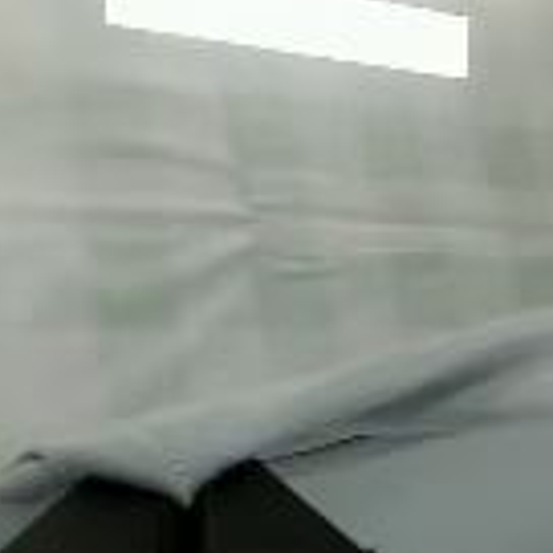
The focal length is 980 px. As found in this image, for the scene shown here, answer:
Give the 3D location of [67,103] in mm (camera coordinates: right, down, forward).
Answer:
(-92, -76, 425)

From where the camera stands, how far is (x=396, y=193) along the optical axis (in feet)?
1.649

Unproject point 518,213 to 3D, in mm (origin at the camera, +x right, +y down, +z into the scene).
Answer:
(130, -34, 541)

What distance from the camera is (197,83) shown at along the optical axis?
464mm

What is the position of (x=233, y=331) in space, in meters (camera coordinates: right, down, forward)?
(-0.019, 0.024, 0.427)

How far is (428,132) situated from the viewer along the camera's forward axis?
1.734 ft

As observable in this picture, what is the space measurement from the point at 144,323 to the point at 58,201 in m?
0.063

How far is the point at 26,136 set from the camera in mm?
409

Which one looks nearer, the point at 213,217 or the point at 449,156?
the point at 213,217

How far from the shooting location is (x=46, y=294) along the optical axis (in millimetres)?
389

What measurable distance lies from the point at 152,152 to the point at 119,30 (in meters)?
0.062

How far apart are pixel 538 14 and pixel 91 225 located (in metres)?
0.336

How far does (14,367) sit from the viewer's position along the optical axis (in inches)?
14.65

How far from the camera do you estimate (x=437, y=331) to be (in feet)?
1.593

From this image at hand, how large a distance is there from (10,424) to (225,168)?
0.160 metres

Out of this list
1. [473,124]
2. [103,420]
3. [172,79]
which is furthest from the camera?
[473,124]

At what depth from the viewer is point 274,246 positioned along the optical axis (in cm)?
45.4

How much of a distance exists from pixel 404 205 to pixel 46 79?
19.0 cm

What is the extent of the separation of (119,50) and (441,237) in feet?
0.612

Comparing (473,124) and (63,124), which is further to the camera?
(473,124)

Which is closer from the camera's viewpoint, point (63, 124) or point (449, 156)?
point (63, 124)

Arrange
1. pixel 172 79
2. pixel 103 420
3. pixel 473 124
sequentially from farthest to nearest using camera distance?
pixel 473 124 > pixel 172 79 > pixel 103 420

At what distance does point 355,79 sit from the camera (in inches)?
20.28
